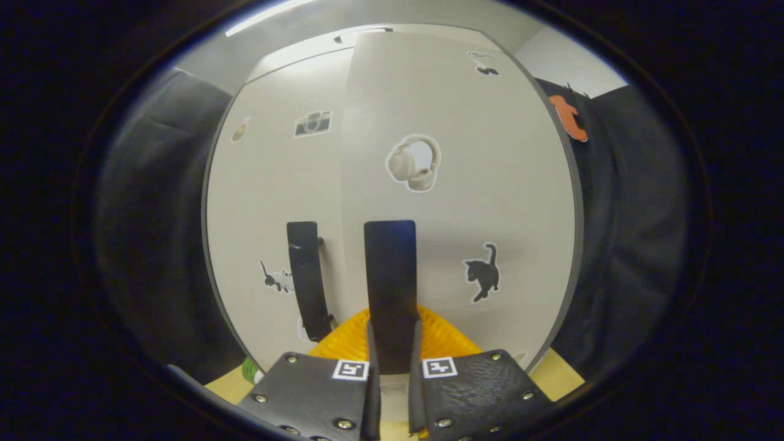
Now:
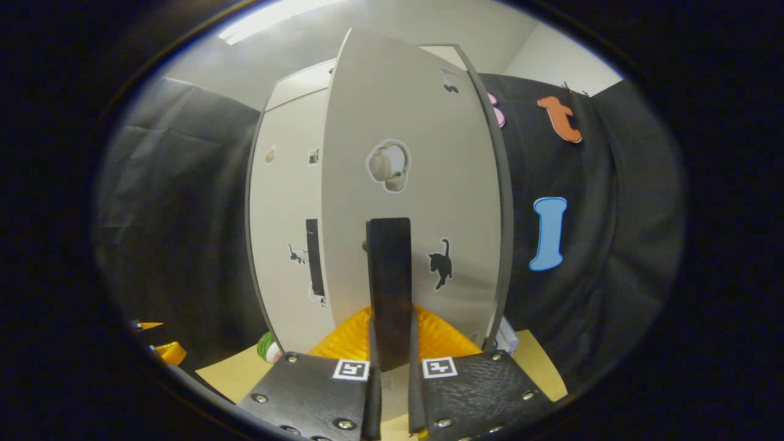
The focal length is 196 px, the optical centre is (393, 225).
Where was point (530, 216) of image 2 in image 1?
hidden
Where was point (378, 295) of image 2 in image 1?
moved
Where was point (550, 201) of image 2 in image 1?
hidden
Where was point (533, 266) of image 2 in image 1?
hidden
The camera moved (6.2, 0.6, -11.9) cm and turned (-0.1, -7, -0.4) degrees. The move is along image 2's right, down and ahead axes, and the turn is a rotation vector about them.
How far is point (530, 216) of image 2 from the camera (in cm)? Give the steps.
Match in image 1: hidden, so can't triangulate
Depth by eye ≈ 56.4 cm
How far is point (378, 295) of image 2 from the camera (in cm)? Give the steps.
Match in image 1: it moved, so can't triangulate
Depth by eye ≈ 12.7 cm
